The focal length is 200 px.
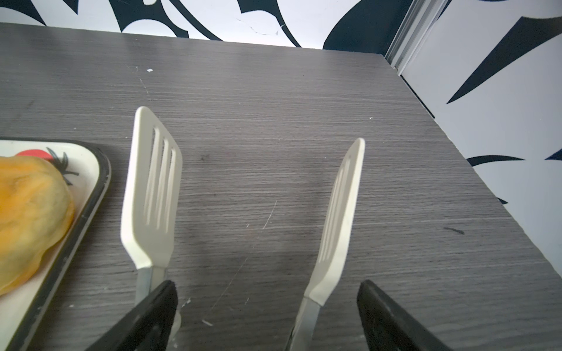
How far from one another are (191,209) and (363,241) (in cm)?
14.4

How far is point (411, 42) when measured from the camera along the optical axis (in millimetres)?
369

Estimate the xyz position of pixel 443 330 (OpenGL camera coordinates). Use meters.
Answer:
(0.117, -0.096, -0.132)

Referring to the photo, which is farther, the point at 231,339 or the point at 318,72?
the point at 318,72

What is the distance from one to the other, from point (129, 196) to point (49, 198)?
77mm

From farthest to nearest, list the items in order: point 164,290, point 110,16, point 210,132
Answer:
point 110,16
point 210,132
point 164,290

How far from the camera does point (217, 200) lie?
171 millimetres

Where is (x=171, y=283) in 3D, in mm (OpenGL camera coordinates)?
(-43, -44, -87)

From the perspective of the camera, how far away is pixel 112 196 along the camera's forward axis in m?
0.165

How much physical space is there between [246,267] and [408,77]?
47.1cm

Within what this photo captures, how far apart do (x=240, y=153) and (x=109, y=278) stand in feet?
0.448

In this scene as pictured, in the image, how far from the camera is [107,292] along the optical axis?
0.126m

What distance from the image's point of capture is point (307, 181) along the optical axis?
192mm

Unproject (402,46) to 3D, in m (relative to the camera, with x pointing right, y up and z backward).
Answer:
(0.256, 0.236, -0.377)

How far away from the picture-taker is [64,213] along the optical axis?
0.433 ft

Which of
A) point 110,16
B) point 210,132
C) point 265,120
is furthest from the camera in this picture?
point 110,16

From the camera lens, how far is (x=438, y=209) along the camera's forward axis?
7.44 inches

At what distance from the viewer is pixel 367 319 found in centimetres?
8.2

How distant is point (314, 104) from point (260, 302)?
0.760ft

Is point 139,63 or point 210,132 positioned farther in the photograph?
point 139,63

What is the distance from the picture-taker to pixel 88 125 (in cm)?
20.7

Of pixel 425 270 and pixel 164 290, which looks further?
pixel 425 270

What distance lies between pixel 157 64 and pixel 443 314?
0.408 meters
